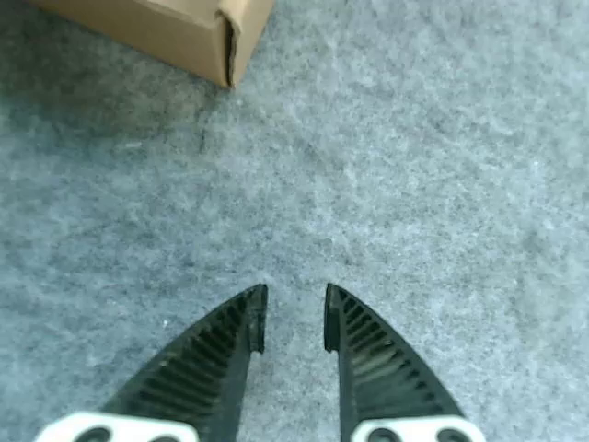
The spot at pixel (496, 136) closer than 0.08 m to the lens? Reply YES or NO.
NO
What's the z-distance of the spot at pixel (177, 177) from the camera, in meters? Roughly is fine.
0.13 m
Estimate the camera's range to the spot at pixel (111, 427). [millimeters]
70 mm
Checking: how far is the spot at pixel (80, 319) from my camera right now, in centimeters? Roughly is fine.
12 cm
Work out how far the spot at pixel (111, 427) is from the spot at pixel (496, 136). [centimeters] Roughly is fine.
14 cm
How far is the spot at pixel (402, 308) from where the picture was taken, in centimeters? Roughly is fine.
14 cm
